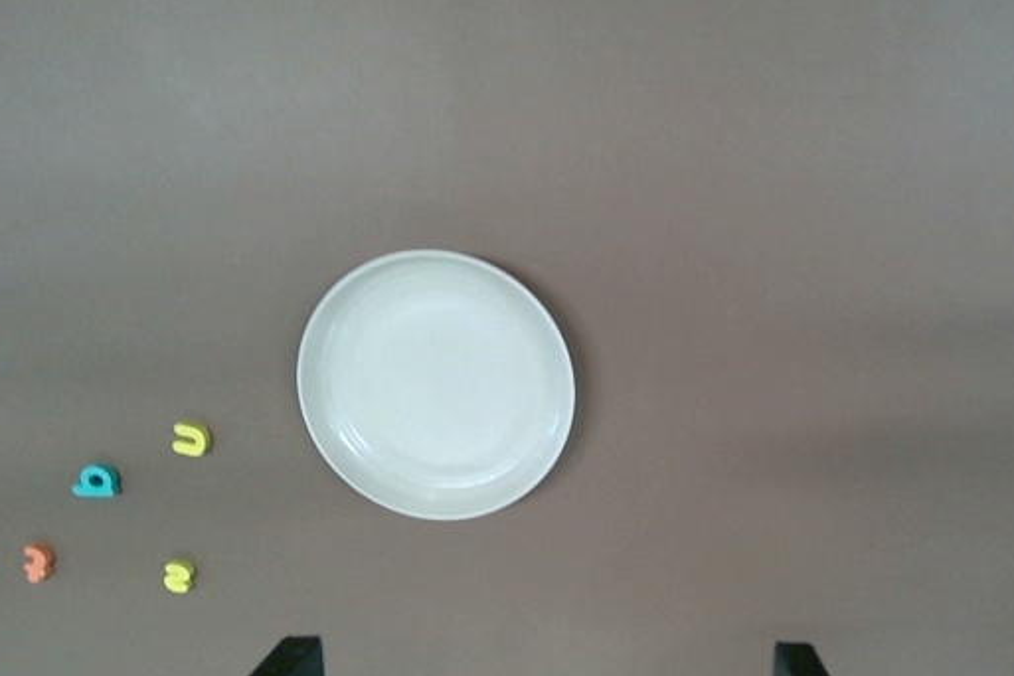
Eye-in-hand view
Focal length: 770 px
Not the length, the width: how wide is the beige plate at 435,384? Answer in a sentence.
The width of the beige plate at 435,384 is 7.9 inches.
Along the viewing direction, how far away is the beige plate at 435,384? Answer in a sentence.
From the lens, the beige plate at 435,384 is about 22.2 inches away.
